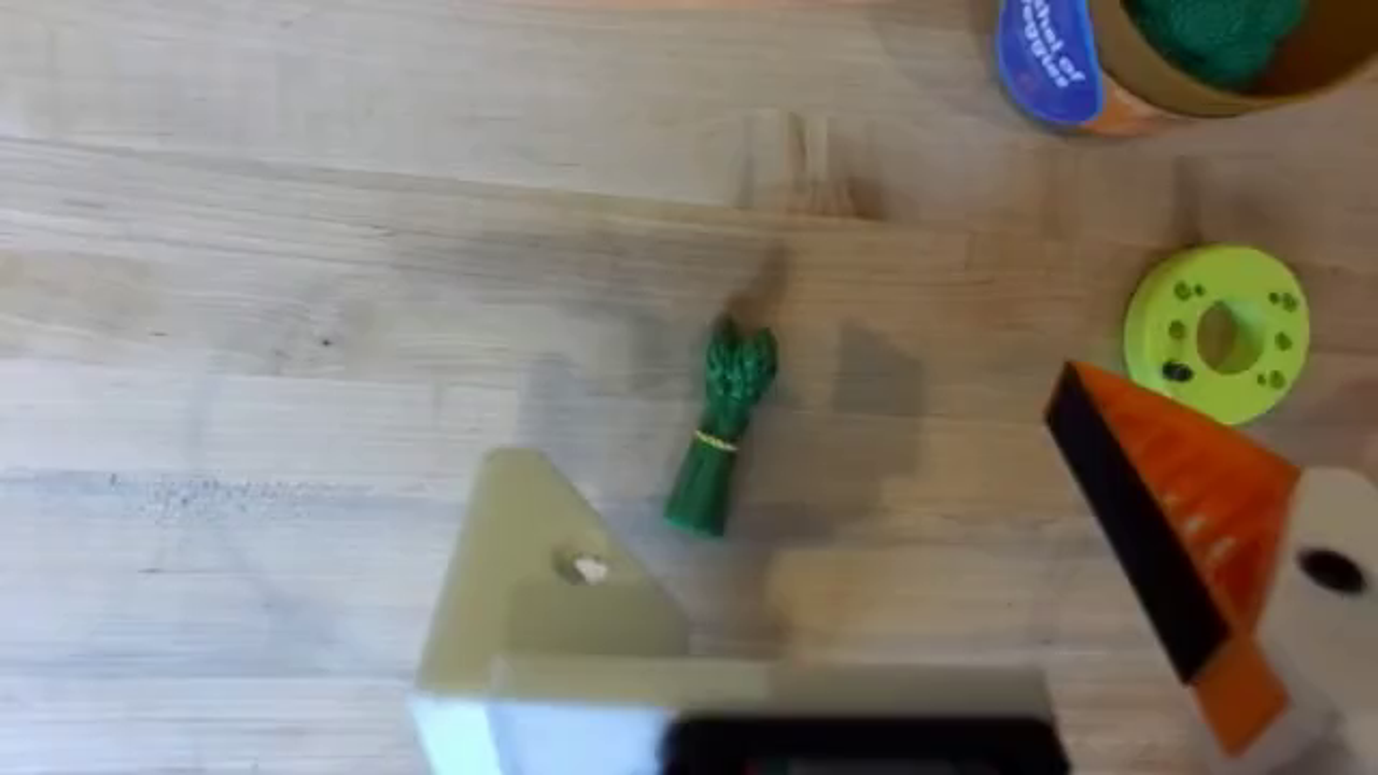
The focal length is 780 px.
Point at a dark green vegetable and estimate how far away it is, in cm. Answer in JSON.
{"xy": [722, 427], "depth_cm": 35.2}
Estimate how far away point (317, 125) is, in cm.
35.0
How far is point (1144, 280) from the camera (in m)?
0.398
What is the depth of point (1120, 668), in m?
0.403
